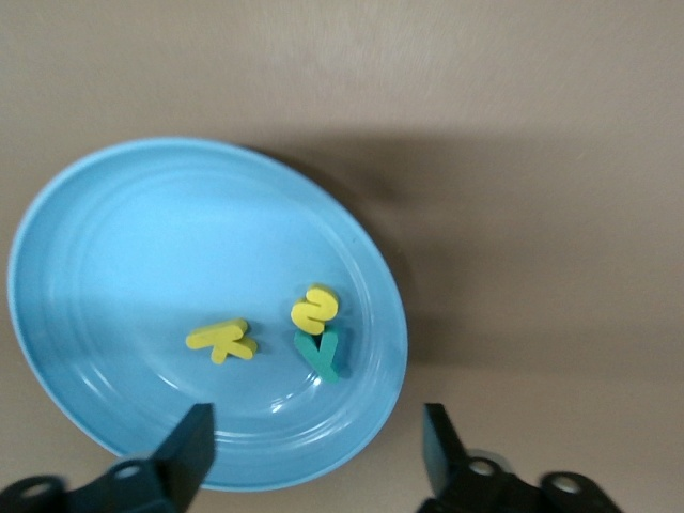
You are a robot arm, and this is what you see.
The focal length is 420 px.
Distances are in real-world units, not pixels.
Distance of the spot at pixel (344, 244) relative to the spot at pixel (421, 81)? -> 7.8 cm
How much further from the camera does the spot at pixel (185, 262) appear to be than the spot at pixel (259, 165)? -> 3.3 cm
What's the camera depth reading for the spot at pixel (495, 87)? -> 17.7 cm
